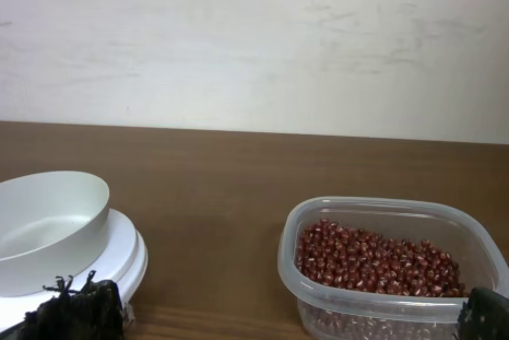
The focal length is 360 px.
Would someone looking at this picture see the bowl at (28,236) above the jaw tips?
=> yes
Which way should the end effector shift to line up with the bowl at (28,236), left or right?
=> left
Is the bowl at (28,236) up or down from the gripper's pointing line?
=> down
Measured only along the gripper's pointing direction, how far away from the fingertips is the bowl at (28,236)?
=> 18.7 cm
